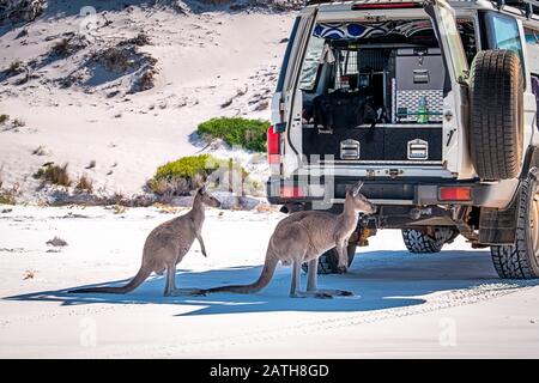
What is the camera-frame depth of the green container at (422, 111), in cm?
1246.1
